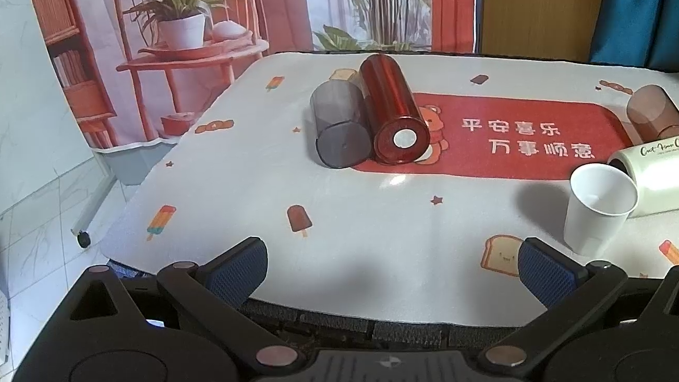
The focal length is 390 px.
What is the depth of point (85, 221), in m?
1.00
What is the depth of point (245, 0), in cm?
80.2
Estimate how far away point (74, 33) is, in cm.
76.7
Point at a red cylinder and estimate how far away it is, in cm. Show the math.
Pixel: (399, 128)
Edge pixels: (368, 112), (415, 104)
Apparent size = √((415 − 368)² + (112 − 104)²) = 48 px
Real size ≈ 5.5 cm
Depth = focal length × real size ÷ apparent size = 390 × 5.5 ÷ 48 = 44.7 cm
